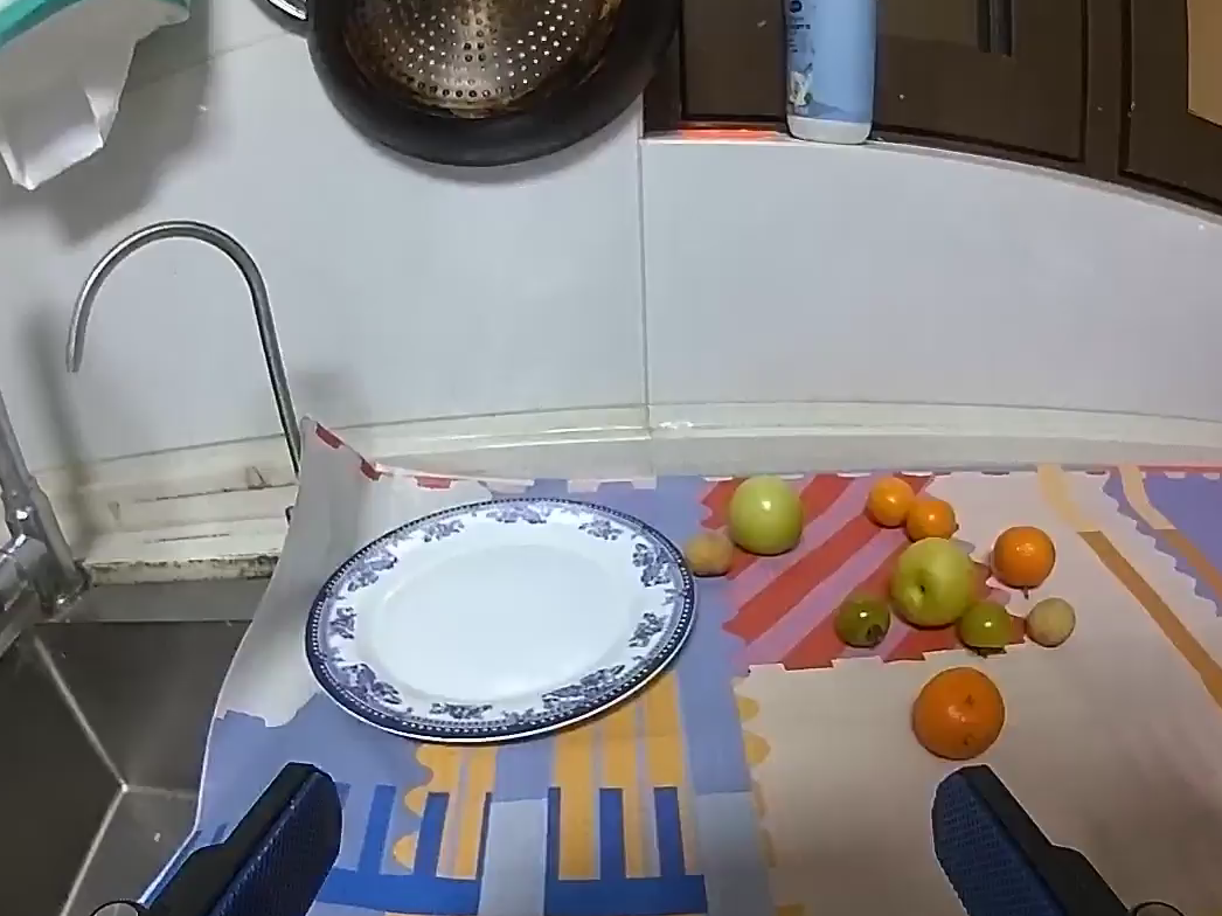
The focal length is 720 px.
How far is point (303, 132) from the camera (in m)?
0.371
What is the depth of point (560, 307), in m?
0.455
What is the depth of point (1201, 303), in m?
0.436
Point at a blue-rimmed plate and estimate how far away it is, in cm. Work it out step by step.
Position in the image: (366, 580)
Edges: (308, 656), (692, 586)
Apparent size = √((692 − 308)² + (656 − 586)²) = 390 px
Actual size ≈ 21.4 cm
Distance from the camera = focal length × actual size / apparent size = 720 × 21.4 / 390 = 39.5 cm
